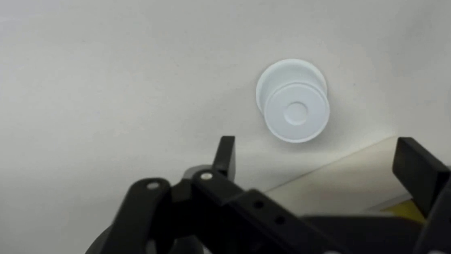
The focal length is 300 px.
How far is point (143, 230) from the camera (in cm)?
8.6
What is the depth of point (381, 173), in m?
0.22
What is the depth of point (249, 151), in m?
0.23
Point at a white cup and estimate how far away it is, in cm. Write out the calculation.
Pixel: (290, 88)
Opposite edges: (287, 59), (297, 142)
Apparent span = √((297 - 287)² + (142 - 59)²) = 84 px
Real span ≈ 5.7 cm
Depth = focal length × real span / apparent span = 300 × 5.7 / 84 = 20.4 cm
